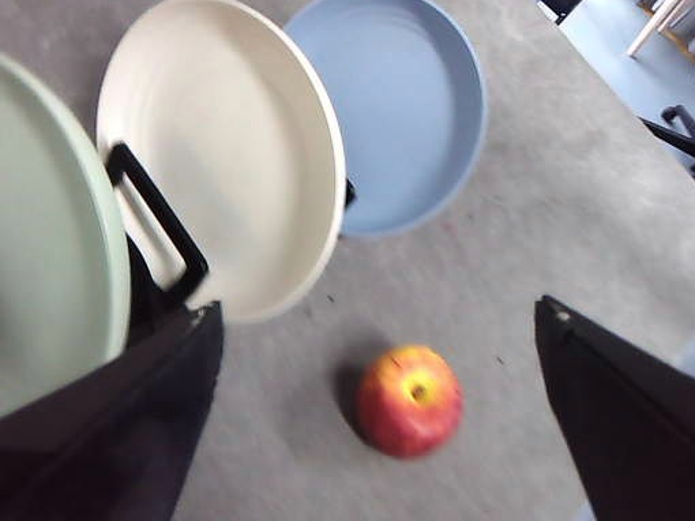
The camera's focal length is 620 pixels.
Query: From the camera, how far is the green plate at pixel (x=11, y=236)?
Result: It's 330 mm away.
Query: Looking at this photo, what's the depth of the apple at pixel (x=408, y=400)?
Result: 421 mm, roughly.
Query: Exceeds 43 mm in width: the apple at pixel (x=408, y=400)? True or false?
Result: True.
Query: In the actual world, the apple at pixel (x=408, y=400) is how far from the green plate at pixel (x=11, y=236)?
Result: Straight line: 261 mm.
